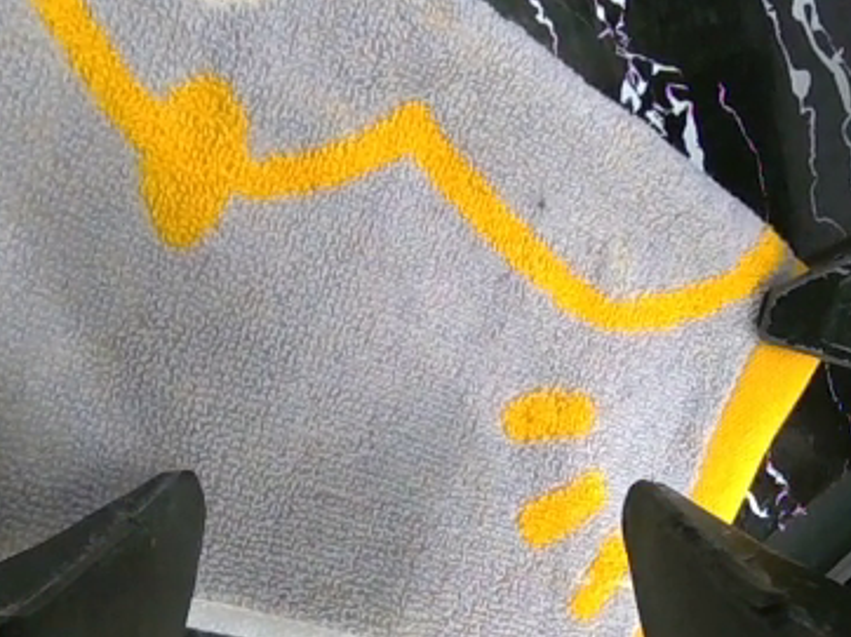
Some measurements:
Moving straight along its axis, the tool tip reaches the level of the towel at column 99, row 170 after 3.4 cm.
With respect to the gripper tips, the lateral displacement of the towel is 4.8 cm left.
